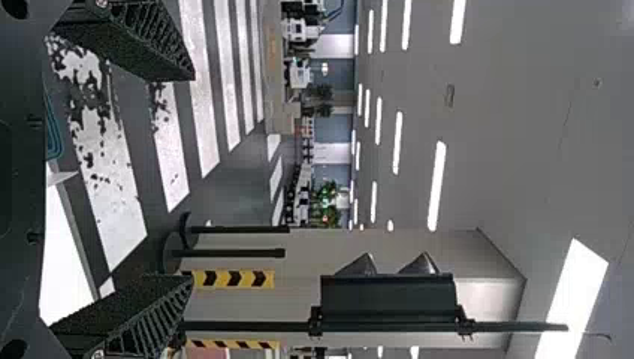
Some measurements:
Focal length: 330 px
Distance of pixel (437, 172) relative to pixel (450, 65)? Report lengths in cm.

They're about 133.3 centimetres apart.

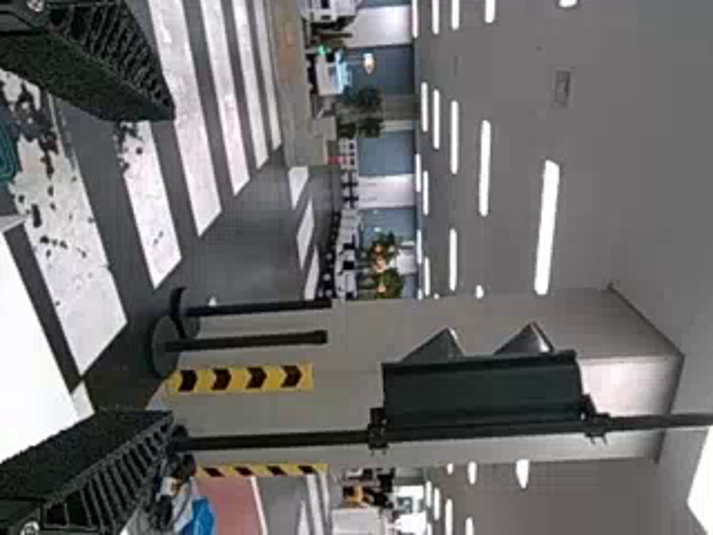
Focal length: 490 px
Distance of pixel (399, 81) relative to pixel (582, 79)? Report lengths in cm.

They're about 1110.7 centimetres apart.

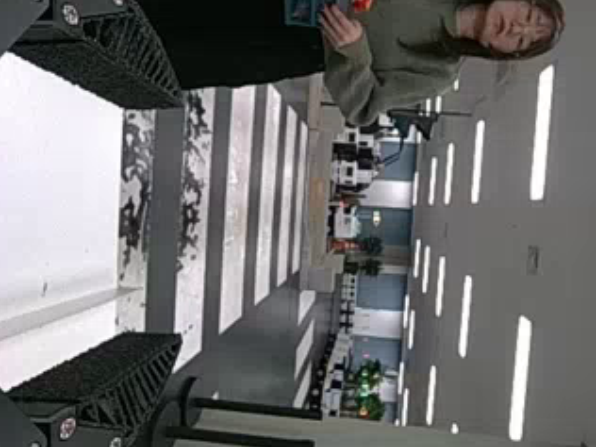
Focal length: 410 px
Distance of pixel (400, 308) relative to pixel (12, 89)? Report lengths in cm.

They're about 1173.4 centimetres apart.

